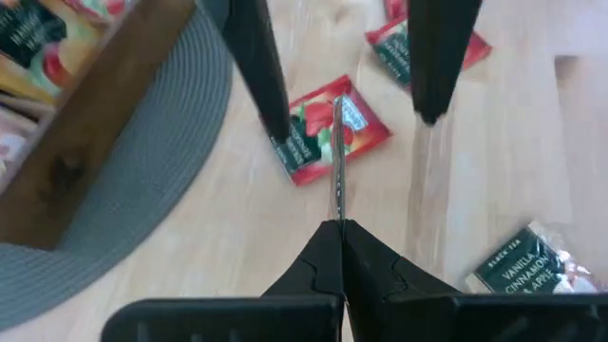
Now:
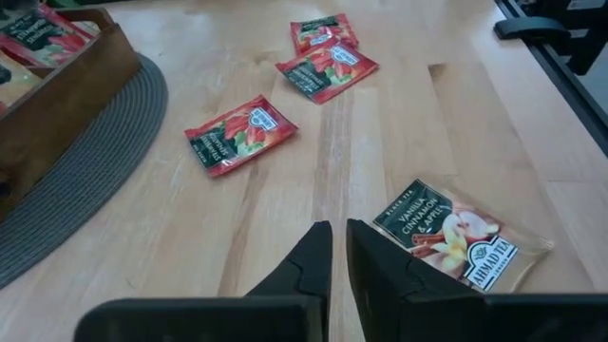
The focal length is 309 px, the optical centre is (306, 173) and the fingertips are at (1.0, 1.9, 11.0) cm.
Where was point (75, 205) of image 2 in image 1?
[151, 195]
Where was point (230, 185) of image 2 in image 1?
[315, 196]
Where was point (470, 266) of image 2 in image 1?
out of view
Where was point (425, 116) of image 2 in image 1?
[542, 135]
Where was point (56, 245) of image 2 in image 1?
[140, 240]
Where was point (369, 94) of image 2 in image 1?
[475, 92]
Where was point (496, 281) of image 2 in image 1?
out of view
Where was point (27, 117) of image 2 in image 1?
[90, 90]
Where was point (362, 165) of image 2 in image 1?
[462, 193]
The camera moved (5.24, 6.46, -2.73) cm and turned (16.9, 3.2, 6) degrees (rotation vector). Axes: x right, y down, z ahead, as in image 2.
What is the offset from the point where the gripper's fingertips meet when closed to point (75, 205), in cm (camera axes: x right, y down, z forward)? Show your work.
In image 1: (151, 195)
Lens distortion: small
Corrected for the turn = (151, 195) rotated by (-16.9, -3.2, -6) degrees = (124, 313)
Disparity in y = 313 - 205 = 108 px
Pixels from centre = 313 - 173 = 140 px
Depth = (focal length · move down - pixels from centre · move ahead) / disparity = (309 · 6.46 - 140 · (-2.73)) / 108 = (1996.14 - (-382.2)) / 108 = 2378.34 / 108 = 22.0 cm
Right of the camera ≈ -16.7 cm
Down from the camera ≈ 2.3 cm
From the fingertips = (right, down, depth) - fingertips = (-16.7, 2.3, 22.0) - (1.0, 1.9, 11.0) = (-17.7, 0.4, 11.0) cm
Between the fingers? no
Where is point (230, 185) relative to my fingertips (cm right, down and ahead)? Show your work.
In image 1: (315, 196)
Lens distortion: small
Corrected for the turn = (315, 196) rotated by (-16.9, -3.2, -6) degrees = (305, 292)
Disparity in y = 292 - 185 = 107 px
Pixels from centre = 292 - 173 = 119 px
Depth = (focal length · move down - pixels from centre · move ahead) / disparity = (309 · 6.46 - 119 · (-2.73)) / 107 = (1996.14 - (-324.87)) / 107 = 2321.01 / 107 = 21.7 cm
Right of the camera = (x - centre x) · depth / focal length = (230 - 306) · 21.7 / 309 = -5.3 cm
Down from the camera = (y - centre y) · depth / focal length = (185 - 173) · 21.7 / 309 = 0.8 cm
From the fingertips = (right, down, depth) - fingertips = (-5.3, 0.8, 21.7) - (1.0, 1.9, 11.0) = (-6.3, -1.1, 10.7) cm
Between the fingers? no
